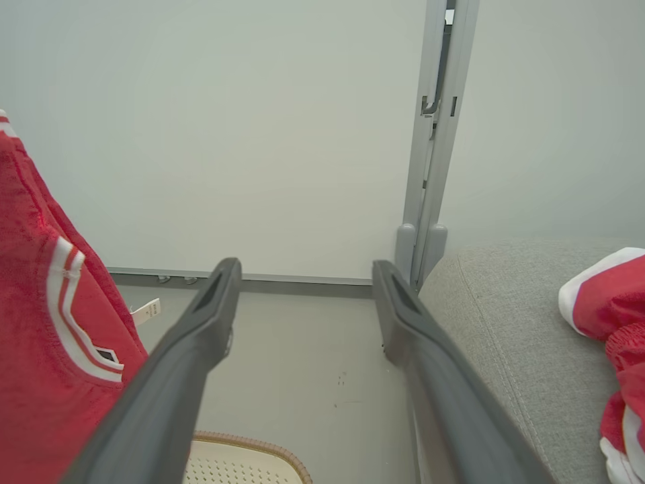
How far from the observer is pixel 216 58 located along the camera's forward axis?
0.612 meters

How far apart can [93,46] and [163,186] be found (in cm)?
31.1

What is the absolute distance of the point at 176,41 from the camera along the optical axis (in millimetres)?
600

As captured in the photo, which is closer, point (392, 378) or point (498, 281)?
point (498, 281)

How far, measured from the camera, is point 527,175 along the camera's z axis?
0.688 m

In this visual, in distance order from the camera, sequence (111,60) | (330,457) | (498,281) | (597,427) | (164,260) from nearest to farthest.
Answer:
(597,427) → (498,281) → (330,457) → (111,60) → (164,260)

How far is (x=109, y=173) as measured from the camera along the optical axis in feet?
2.448

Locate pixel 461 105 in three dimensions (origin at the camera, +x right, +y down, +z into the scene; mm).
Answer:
(256, -253, 633)

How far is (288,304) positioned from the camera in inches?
34.41

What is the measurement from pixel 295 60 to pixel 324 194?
0.897 feet

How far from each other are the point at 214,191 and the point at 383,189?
0.383m

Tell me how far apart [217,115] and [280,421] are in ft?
2.012

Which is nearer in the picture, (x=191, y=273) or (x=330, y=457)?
(x=330, y=457)

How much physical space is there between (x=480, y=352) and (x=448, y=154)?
0.448 meters

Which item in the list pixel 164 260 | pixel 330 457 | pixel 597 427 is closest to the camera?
pixel 597 427

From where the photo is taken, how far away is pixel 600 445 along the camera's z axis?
235 mm

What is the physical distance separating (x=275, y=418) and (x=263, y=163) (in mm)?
511

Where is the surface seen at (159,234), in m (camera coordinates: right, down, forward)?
(-0.424, -0.020, 0.822)

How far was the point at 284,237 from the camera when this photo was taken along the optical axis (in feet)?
2.619

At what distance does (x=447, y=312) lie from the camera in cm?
42.3

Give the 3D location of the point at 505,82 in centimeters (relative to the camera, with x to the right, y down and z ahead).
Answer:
(32.5, -28.5, 60.8)

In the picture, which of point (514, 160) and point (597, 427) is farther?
point (514, 160)

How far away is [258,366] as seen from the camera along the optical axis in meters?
0.703
